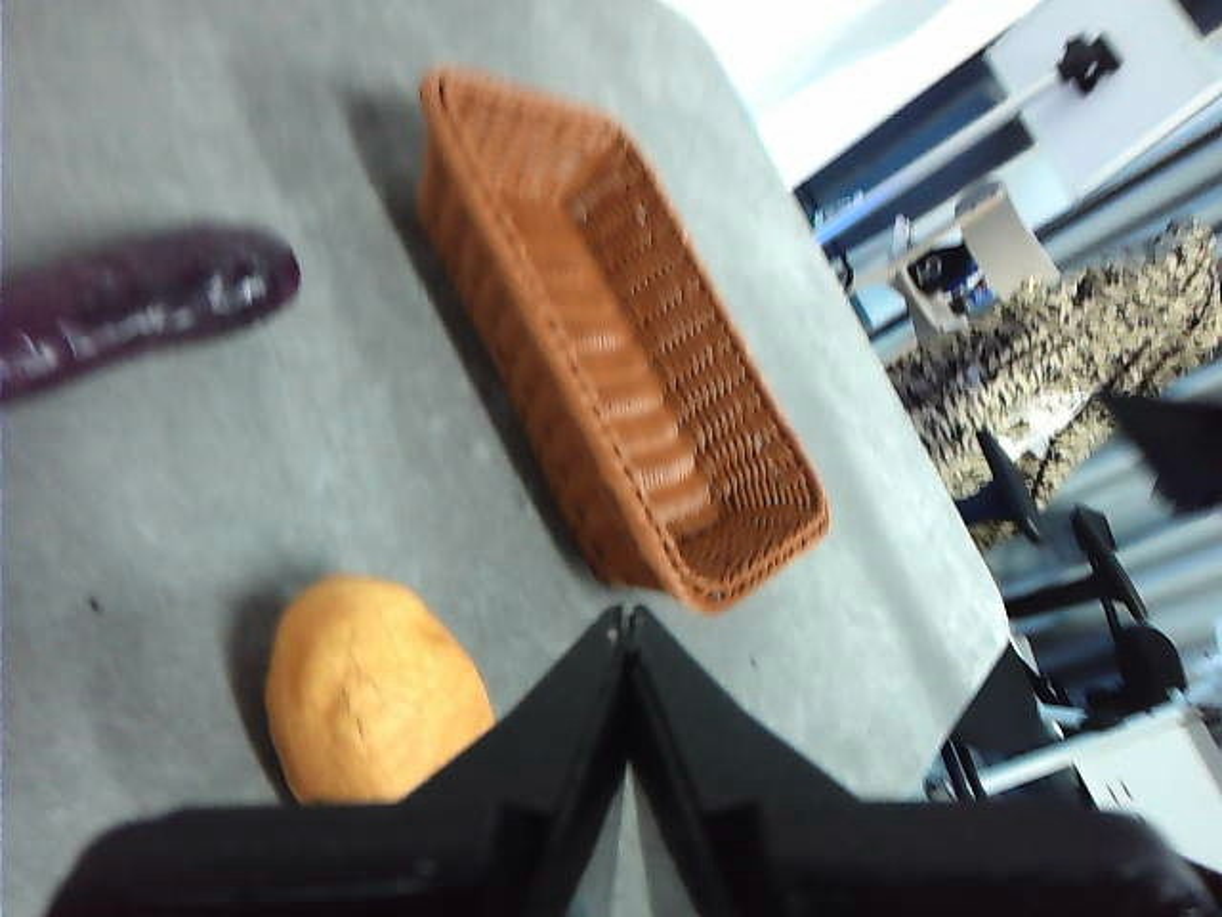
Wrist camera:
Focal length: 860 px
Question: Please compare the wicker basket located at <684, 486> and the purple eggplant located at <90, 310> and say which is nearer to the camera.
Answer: the purple eggplant

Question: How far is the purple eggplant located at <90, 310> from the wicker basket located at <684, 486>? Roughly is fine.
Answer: 0.31 meters

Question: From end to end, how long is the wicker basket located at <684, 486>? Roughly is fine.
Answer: 0.29 meters

